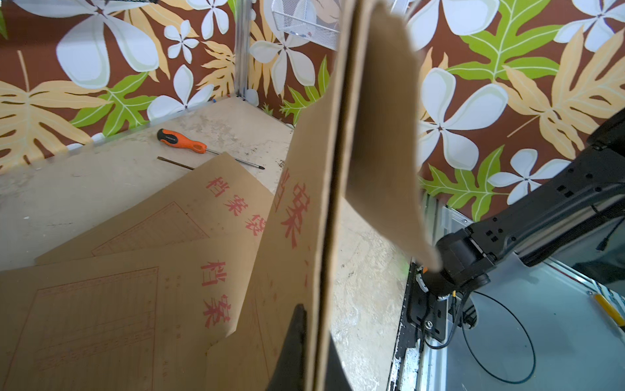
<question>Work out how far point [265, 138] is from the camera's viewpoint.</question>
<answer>66cm.</answer>
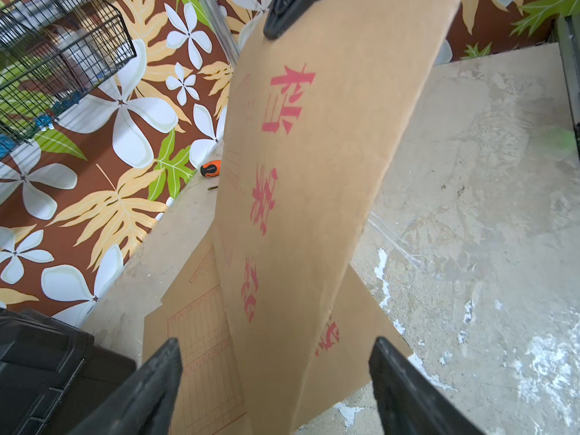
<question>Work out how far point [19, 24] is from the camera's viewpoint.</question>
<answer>36cm.</answer>
